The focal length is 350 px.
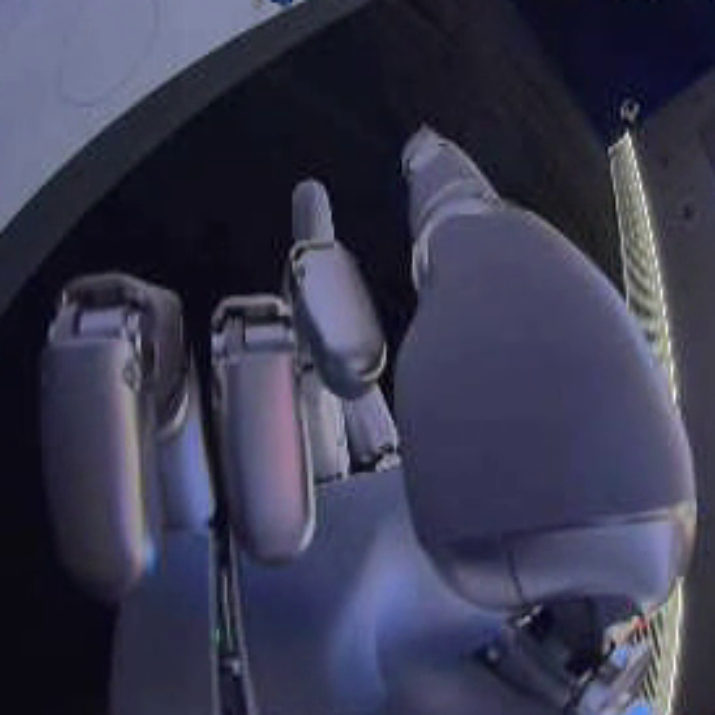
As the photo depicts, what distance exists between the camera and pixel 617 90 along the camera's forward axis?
1632 millimetres

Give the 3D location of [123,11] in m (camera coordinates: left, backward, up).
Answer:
(0.125, -0.119, 0.127)

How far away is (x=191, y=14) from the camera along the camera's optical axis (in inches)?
6.49

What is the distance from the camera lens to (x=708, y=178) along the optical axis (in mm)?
1137

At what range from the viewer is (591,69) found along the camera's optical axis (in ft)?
5.359

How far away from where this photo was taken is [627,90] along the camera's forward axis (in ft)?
5.234

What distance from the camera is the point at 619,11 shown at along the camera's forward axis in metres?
1.332

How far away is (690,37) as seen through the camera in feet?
3.865

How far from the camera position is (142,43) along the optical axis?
0.147 metres

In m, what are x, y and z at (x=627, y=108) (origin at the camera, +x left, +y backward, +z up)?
(-1.852, -1.667, 1.300)

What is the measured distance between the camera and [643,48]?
1.389 m
